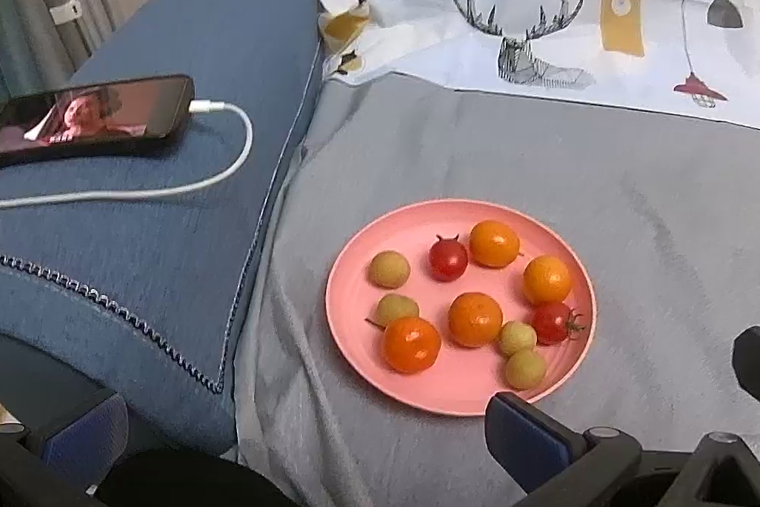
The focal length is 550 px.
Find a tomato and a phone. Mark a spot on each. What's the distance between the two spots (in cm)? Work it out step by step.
Tomato: pixel (408, 341), depth ~ 35.3 cm
Phone: pixel (137, 113), depth ~ 33.9 cm
Offset across the image ~ 23.1 cm
Depth offset = 35.3 - 33.9 = 1.4 cm
Straight-line distance = sqrt(offset across the image**2 + depth offset**2) = sqrt(23.1**2 + 1.4**2) = 23.1 cm
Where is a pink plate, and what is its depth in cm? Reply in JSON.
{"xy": [462, 381], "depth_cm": 35.8}
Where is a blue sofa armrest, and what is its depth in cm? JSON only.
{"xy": [129, 297], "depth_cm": 28.3}
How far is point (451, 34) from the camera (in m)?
0.679
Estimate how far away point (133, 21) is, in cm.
48.5
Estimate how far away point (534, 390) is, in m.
0.338
